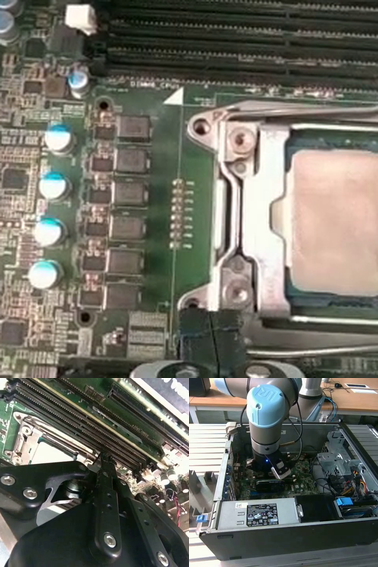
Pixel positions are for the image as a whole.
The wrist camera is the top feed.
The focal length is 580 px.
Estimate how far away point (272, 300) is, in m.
0.17
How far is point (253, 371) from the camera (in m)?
0.11
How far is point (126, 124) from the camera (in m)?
0.18
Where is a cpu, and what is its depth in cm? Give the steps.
Position in the image: (355, 221)
Opposite edges: (348, 150), (348, 294)
Size in the image = 294 - 150 = 144 px
Actual size ≈ 4.3 cm
Depth = focal length × actual size / size in the image = 580 × 4.3 / 144 = 17.3 cm
